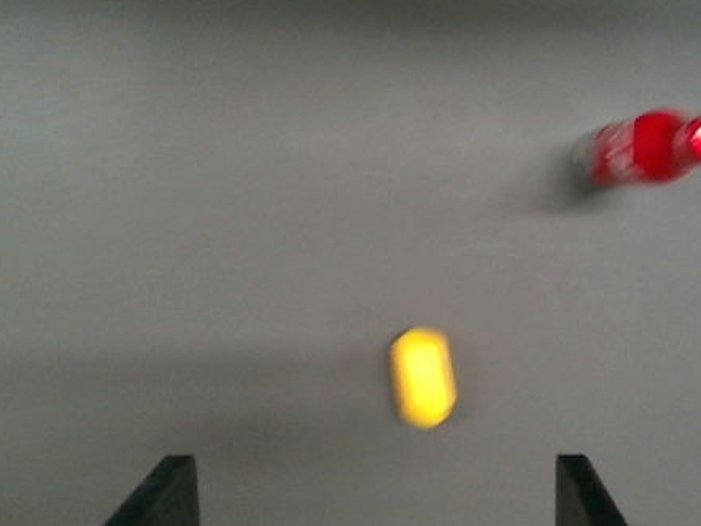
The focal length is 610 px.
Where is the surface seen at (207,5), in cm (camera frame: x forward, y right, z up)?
(51.4, -11.7, 21.3)

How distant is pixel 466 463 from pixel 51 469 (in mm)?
364

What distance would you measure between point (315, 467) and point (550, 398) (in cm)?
21.8

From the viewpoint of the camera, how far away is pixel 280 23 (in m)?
0.513

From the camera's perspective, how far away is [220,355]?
543mm

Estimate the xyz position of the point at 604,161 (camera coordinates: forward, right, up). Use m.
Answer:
(0.439, 0.189, 0.076)

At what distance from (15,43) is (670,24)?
21.56 inches

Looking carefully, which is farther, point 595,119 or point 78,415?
point 78,415

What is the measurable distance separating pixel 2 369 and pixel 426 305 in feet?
1.211

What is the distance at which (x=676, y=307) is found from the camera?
0.518 metres

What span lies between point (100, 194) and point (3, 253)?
9.7 cm

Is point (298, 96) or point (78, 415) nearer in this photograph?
point (298, 96)

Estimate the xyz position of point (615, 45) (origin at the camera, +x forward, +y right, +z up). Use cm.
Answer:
(49.9, 22.6, 18.6)

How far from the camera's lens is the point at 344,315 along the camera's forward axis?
21.02 inches

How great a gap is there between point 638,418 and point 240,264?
0.378 m

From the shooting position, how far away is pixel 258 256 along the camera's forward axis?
0.533m

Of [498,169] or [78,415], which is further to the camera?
[78,415]

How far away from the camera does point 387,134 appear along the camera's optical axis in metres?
0.517

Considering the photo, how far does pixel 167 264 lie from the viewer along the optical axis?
538 mm

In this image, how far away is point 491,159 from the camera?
51.4 cm

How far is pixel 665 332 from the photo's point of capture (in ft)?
1.709
